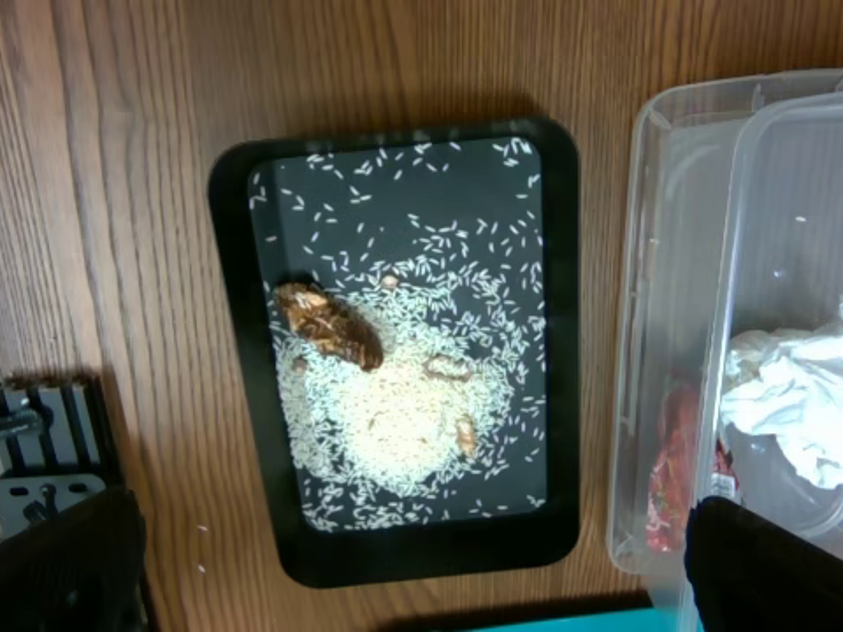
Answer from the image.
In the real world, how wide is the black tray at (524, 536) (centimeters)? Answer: 20.5 cm
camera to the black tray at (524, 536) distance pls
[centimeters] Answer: 39.4 cm
